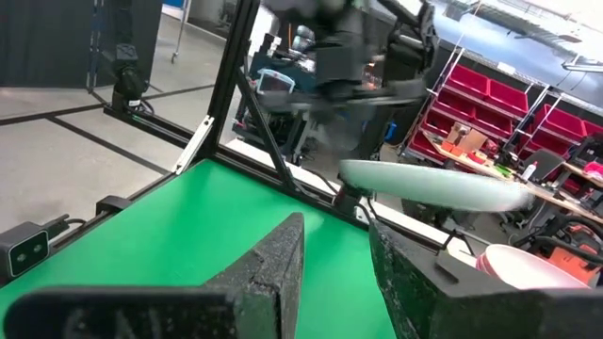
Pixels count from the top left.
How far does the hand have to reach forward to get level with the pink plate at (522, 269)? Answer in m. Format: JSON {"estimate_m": 0.194}
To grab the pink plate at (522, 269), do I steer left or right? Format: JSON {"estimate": "right"}
